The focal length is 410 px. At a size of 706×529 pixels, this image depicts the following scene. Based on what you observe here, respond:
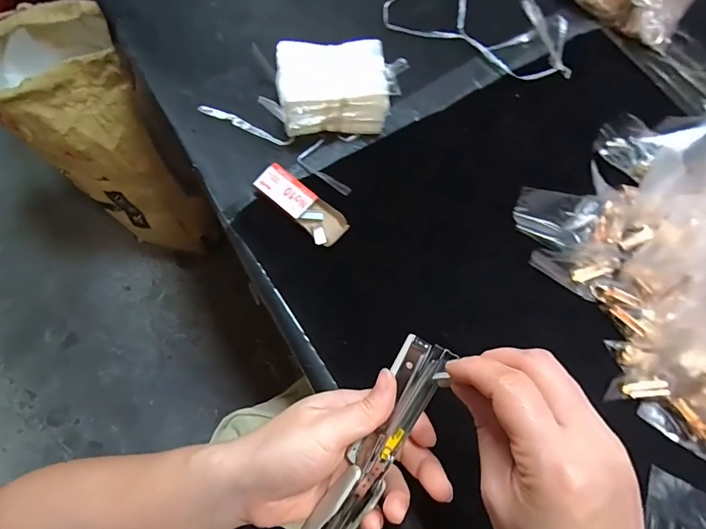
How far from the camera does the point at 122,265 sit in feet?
3.39

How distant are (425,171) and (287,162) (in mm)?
127

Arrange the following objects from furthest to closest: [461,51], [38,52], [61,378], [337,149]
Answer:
[61,378] > [38,52] > [461,51] > [337,149]

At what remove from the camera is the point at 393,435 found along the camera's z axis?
9.88 inches

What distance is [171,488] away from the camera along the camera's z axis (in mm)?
248

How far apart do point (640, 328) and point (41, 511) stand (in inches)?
18.29

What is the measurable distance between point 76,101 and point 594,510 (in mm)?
792

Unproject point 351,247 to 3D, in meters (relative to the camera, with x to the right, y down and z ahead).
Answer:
(-0.001, -0.015, 0.351)

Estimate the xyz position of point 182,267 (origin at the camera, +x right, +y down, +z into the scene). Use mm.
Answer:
(-446, 7, 1039)

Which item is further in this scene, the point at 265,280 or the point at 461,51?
the point at 461,51

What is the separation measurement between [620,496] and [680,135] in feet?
1.25

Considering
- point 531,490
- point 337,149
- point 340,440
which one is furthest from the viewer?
point 337,149

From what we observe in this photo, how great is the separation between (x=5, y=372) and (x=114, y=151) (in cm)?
69.0

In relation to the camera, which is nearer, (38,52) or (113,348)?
(38,52)

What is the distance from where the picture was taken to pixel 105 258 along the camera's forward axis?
3.367 feet

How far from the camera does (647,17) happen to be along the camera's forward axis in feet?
1.42

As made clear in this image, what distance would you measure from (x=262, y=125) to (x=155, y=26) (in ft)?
0.52

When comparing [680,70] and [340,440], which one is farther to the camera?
[680,70]

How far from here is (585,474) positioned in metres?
0.17

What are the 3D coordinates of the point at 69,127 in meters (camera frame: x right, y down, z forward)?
(-0.478, -0.231, 0.662)

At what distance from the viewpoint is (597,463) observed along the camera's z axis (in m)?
0.17

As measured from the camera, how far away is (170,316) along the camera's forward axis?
1025mm

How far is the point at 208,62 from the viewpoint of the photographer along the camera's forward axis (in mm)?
409
